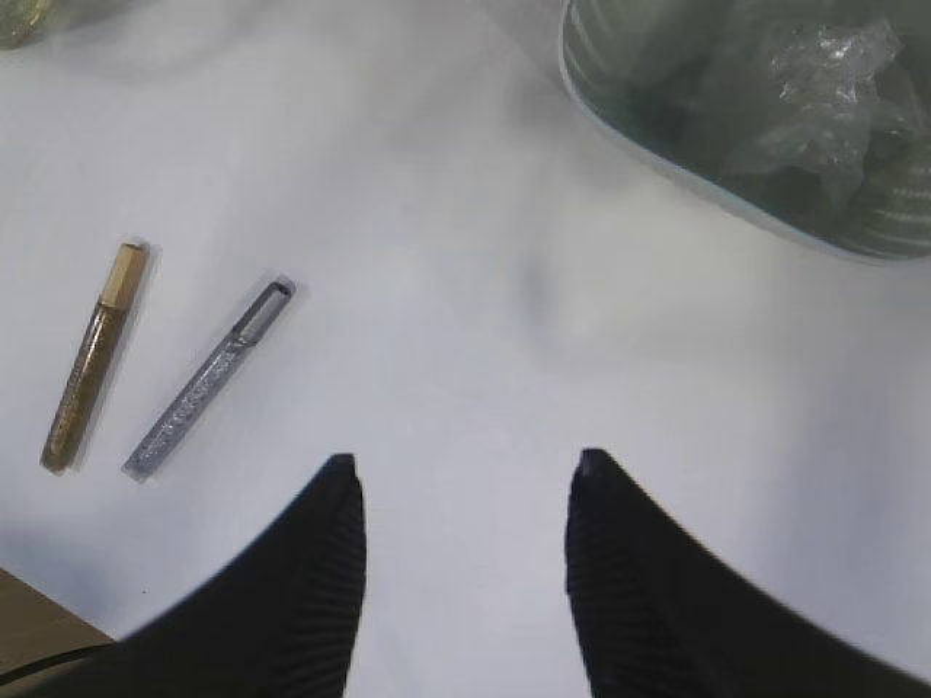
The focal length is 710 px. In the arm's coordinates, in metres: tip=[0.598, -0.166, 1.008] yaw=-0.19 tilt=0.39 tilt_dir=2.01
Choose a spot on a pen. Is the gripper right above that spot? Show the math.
Pen: pixel (230, 352)
Going straight down, the gripper lands at: (561, 326)
Gap right in the image ≈ -0.163 m
Gap up in the image ≈ -0.016 m
Image right, in the arm's axes = (cos(yaw), sin(yaw)) = (cos(-0.19), sin(-0.19)) = (0.982, -0.189)
Image up, in the arm's axes = (-sin(yaw), cos(yaw)) = (0.189, 0.982)
Move = gap right * image right + gap up * image up = -0.163 * (0.982, -0.189) + (-0.016) * (0.189, 0.982) = (-0.163, 0.015) m
Target = tip + move = (0.598, -0.166) + (-0.163, 0.015) = (0.435, -0.151) m
Length of the move = sqrt((-0.163)^2 + 0.015^2) = 0.164 m
Lined up (within 0.02 m)? 0.164 >= 0.02, so no
